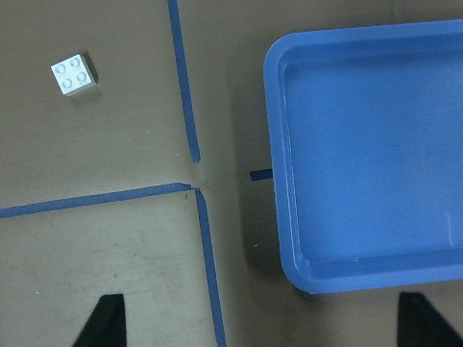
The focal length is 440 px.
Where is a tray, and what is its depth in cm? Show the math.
Pixel: (401, 122)
Opposite edges: (397, 25), (419, 282)
Apparent size = √((419 − 397)² + (282 − 25)²) = 258 px
True size ≈ 26.3 cm
Distance = focal length × true size / apparent size = 440 × 26.3 / 258 = 44.9 cm
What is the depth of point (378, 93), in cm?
48.3
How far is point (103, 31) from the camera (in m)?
0.479
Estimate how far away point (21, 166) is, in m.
0.476
